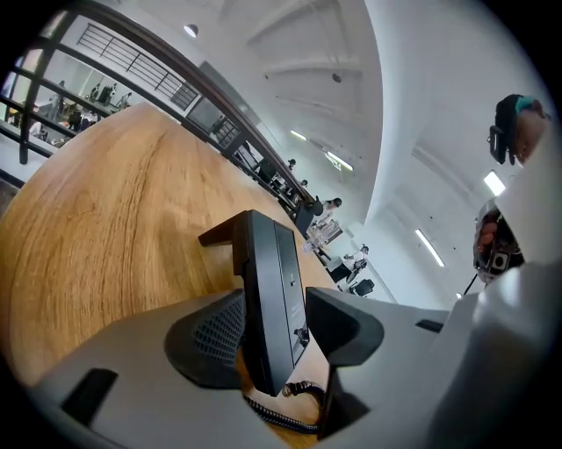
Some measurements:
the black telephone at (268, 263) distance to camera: 5.0 inches
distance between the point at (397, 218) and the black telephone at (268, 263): 225.0 inches
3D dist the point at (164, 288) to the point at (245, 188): 20.0 inches
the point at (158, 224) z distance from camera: 5.1 inches
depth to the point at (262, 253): 4.8 inches
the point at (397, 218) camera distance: 153.7 inches
